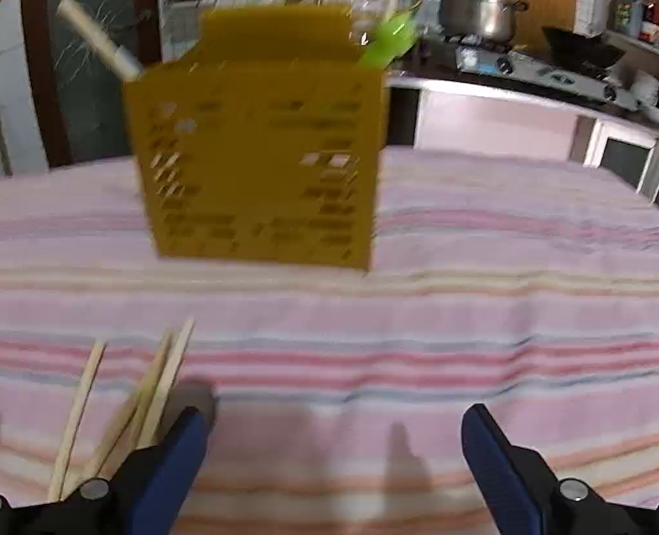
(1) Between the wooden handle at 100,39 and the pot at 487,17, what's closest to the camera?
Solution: wooden handle
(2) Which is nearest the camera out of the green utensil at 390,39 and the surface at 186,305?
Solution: green utensil at 390,39
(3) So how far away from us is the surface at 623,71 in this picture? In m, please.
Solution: 1.313
